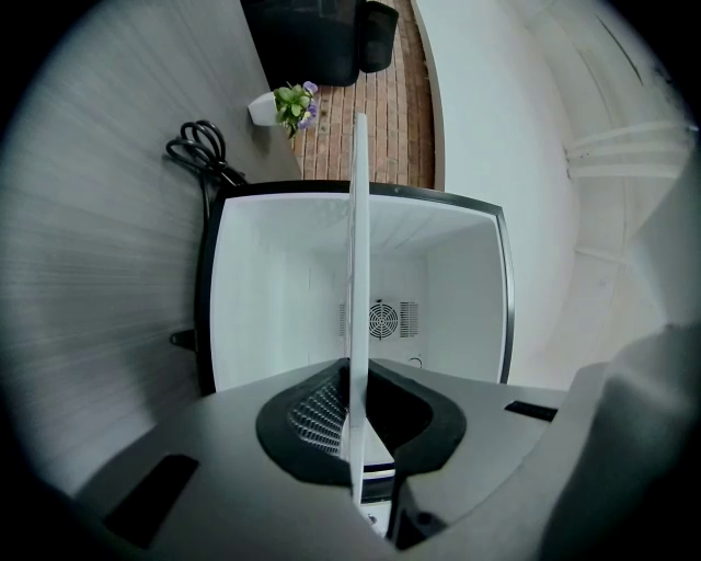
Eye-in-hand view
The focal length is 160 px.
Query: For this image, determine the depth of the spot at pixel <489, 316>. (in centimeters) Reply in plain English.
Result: From where the picture was taken, the spot at pixel <489, 316> is about 21.5 cm away.
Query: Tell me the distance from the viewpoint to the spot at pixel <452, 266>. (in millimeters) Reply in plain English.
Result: The spot at pixel <452, 266> has a depth from the camera of 305 mm.
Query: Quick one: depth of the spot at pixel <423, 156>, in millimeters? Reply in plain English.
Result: Seen from the camera, the spot at pixel <423, 156> lies at a depth of 705 mm.
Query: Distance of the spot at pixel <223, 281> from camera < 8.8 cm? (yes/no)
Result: no
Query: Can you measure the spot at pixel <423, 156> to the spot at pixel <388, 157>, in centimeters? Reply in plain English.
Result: A straight line from the spot at pixel <423, 156> to the spot at pixel <388, 157> would be 19.1 cm long.
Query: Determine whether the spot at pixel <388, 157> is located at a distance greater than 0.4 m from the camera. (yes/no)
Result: yes
